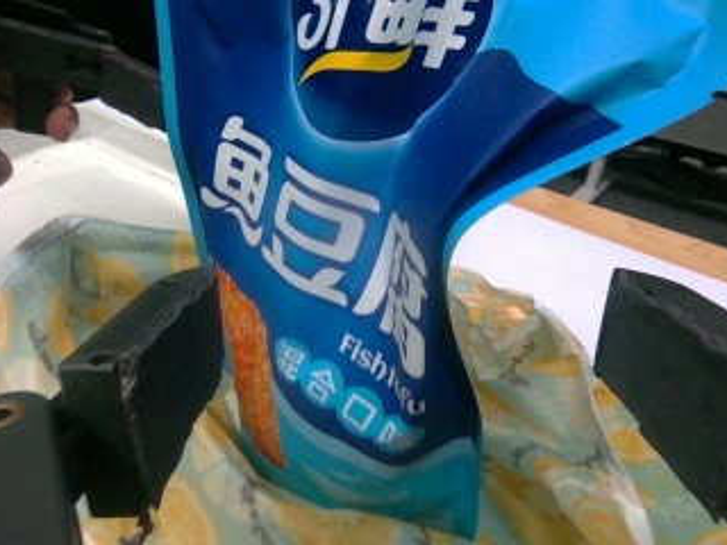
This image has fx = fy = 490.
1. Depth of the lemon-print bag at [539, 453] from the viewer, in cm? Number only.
18
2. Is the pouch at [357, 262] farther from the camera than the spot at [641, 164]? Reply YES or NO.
NO
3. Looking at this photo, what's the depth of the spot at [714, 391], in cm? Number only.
7
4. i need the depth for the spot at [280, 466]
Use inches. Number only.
8
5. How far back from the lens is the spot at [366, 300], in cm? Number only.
14
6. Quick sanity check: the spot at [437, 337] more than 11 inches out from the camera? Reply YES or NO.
NO
